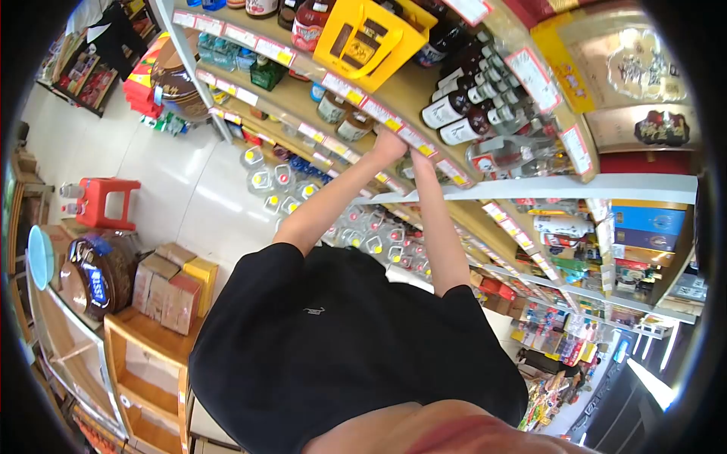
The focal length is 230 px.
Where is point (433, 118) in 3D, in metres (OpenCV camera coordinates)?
(0.143, -0.206, 0.390)

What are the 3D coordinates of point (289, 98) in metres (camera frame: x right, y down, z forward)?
(-0.204, -0.387, 0.596)

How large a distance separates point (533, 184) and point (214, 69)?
0.896m

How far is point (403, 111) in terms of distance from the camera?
41.6cm

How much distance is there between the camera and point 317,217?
0.425 metres

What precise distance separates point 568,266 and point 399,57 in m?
0.947

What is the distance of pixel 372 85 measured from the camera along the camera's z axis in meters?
0.358

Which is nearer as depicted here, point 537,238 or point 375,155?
point 375,155

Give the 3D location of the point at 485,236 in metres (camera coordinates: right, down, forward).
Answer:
(0.566, 0.038, 0.917)

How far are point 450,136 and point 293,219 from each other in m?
0.342

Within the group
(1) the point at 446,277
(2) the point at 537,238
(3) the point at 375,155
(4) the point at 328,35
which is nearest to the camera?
(4) the point at 328,35

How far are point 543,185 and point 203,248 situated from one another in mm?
1736

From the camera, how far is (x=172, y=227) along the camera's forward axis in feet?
4.056

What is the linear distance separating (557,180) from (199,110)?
1.278 metres

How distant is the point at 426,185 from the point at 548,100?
32.5 cm

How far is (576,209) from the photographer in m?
0.381

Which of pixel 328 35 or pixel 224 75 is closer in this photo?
pixel 328 35

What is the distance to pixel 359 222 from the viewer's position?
142.4cm

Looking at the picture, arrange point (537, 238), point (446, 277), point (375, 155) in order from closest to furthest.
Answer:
point (446, 277), point (375, 155), point (537, 238)

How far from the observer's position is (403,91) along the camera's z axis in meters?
0.411

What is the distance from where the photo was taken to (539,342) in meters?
2.048

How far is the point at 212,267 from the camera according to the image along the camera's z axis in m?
1.213
